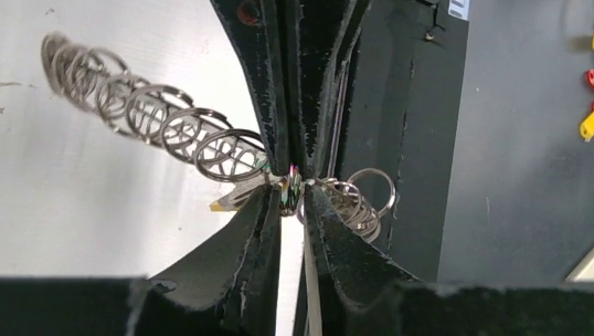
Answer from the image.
Which one is closer to the lens, the spot at x=77, y=214 or the spot at x=16, y=334, in this image? the spot at x=16, y=334
depth from camera for the spot at x=108, y=224
[m] 0.333 m
Which object lies further away from the lens, the spot at x=20, y=132 or the spot at x=436, y=219? the spot at x=436, y=219
How far does the camera sit from the spot at x=66, y=243 (m)? 0.321 m
What distance is there between the spot at x=108, y=224 and the spot at x=436, y=219 (m)? 0.301 m
